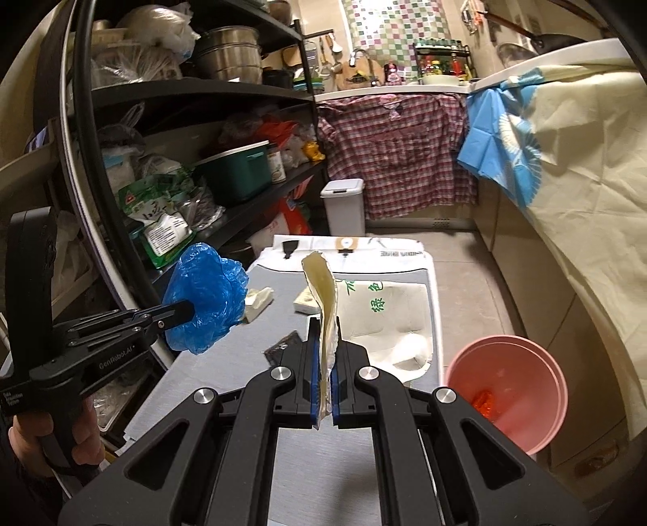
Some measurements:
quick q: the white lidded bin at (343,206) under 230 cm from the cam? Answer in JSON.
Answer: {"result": true}
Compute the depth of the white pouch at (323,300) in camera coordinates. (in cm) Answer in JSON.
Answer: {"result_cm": 10.4}
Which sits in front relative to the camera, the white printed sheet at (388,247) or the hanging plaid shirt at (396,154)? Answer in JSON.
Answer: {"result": "white printed sheet"}
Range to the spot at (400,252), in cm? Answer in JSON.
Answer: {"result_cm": 59.8}
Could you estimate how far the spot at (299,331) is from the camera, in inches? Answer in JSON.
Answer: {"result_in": 17.4}
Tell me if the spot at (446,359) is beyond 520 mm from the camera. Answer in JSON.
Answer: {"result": true}
